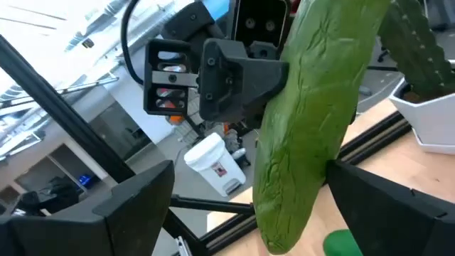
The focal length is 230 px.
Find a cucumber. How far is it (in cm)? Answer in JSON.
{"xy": [328, 50], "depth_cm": 9.6}
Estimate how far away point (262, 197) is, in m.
0.12
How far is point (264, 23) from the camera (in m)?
0.20
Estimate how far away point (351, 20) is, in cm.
9.2
